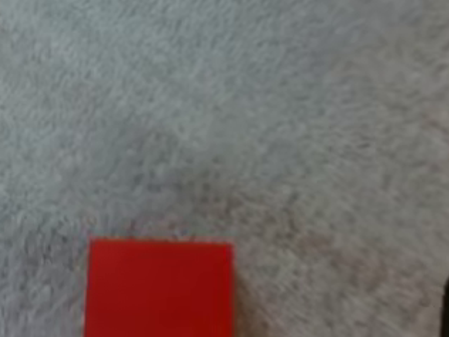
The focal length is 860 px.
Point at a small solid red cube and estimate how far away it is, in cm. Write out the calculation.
Position in the image: (158, 314)
Opposite edges: (86, 313), (232, 320)
Span in pixels = √((232 − 86)² + (320 − 313)²) = 146 px
Physical span ≈ 3.6 cm
Distance = focal length × physical span ÷ span in pixels = 860 × 3.6 ÷ 146 = 21.2 cm
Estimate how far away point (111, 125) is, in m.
0.257
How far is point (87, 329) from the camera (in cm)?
21.1
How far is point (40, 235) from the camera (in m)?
0.251
